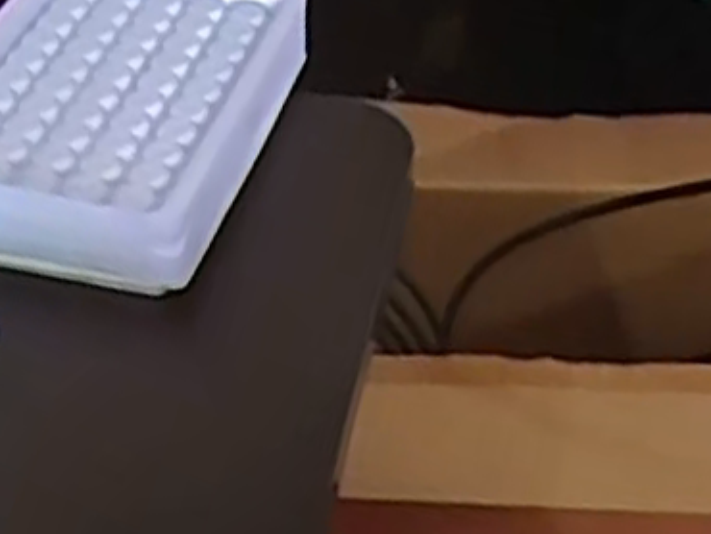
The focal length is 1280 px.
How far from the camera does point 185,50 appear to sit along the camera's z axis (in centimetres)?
42.3

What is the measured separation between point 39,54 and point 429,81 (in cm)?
71.4

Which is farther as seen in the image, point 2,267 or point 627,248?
point 627,248

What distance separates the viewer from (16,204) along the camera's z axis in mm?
363

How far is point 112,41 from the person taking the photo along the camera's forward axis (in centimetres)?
42.8

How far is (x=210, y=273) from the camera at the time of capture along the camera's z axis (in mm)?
378

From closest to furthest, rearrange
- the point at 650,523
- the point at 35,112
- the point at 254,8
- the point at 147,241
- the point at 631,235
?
the point at 147,241, the point at 35,112, the point at 254,8, the point at 650,523, the point at 631,235

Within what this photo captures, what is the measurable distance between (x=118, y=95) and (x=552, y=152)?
1.327 feet

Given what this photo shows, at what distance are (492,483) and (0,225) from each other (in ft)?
0.797

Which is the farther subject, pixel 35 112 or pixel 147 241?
pixel 35 112

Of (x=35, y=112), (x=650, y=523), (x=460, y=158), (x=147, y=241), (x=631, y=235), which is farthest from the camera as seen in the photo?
(x=460, y=158)

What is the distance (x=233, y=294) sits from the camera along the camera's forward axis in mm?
386

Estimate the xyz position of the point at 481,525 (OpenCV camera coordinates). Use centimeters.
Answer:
(5.3, 10.8, 53.5)

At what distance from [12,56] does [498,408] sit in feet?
0.884

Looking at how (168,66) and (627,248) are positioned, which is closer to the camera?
(168,66)

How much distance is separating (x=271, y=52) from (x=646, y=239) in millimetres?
317

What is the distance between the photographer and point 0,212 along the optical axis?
36.7 cm

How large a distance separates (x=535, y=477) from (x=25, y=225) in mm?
252

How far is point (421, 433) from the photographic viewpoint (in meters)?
0.553

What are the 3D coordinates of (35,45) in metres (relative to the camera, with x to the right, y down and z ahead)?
(-0.107, -0.074, 0.426)

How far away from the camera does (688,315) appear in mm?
733

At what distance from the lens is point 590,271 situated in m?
0.703

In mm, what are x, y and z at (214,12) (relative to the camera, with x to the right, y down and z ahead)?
(-48, -86, 438)
